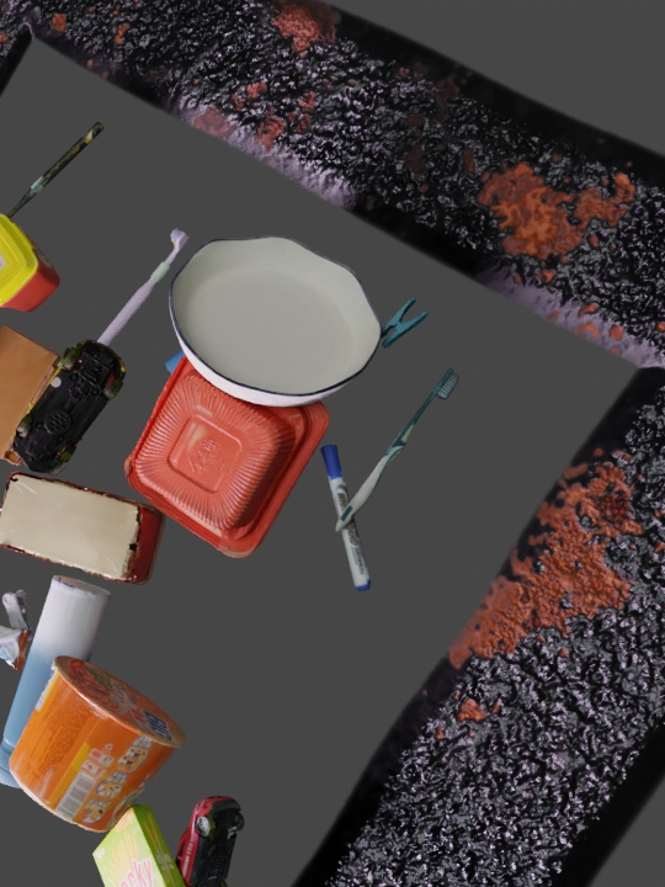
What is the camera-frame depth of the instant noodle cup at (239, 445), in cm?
110.3
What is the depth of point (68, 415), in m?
1.192
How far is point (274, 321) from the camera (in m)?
1.067
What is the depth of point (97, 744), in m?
1.031
